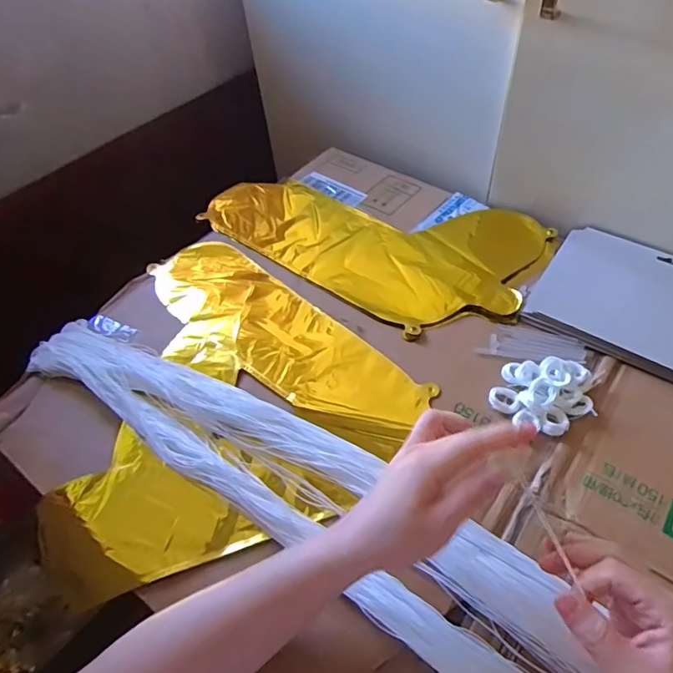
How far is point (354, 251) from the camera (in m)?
0.628
